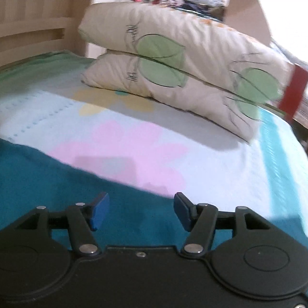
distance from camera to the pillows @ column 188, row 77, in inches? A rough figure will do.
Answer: about 18 in
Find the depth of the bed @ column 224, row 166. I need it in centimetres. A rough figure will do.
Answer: about 35 cm
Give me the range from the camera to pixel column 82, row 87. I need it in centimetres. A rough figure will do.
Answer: about 55 cm
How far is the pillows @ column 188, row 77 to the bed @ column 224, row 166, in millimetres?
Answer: about 267 mm
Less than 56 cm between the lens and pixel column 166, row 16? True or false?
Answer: true
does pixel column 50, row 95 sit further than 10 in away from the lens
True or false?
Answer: true
